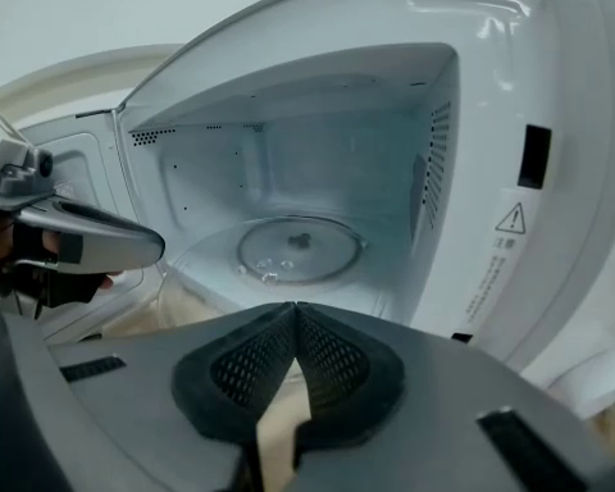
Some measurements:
Operator: How far would I have to move to get from the surface at (411, 313) to the surface at (346, 156) in a straight line? Use a full sentence.
Robot: The direct distance between the surface at (411, 313) and the surface at (346, 156) works out to 28.0 centimeters.
Operator: How far would I have to move to get from the surface at (308, 160) to the surface at (315, 123) in a straight line? Use a full sentence.
Robot: The direct distance between the surface at (308, 160) and the surface at (315, 123) works out to 7.3 centimeters.
Operator: How far would I have to move to get from the surface at (144, 320) to the surface at (370, 276) in a straight line? Use a full sentence.
Robot: The direct distance between the surface at (144, 320) and the surface at (370, 276) works out to 29.2 centimeters.
Operator: Along the viewing direction, how far away is the surface at (370, 276)? Use a full sentence.
Robot: The z-distance from the camera to the surface at (370, 276) is 21.3 centimeters.
Operator: Could you check if the surface at (411, 313) is closer to the camera than 20 centimeters? (Y/N)
Robot: Y
Operator: Which of the surface at (315, 123) and the surface at (308, 160) is at the front, depth-wise? Use a full sentence.
Robot: In the depth comparison of the surface at (315, 123) and the surface at (308, 160), the closer one is the surface at (315, 123).
Operator: Please report the distance between the lens and the surface at (214, 209). Tell me briefly.
Robot: The surface at (214, 209) sits 30.0 centimeters from the camera.
Operator: The surface at (346, 156) is how far from the camera? Use a full sentence.
Robot: The estimated depth of the surface at (346, 156) from the camera is 31.0 centimeters.
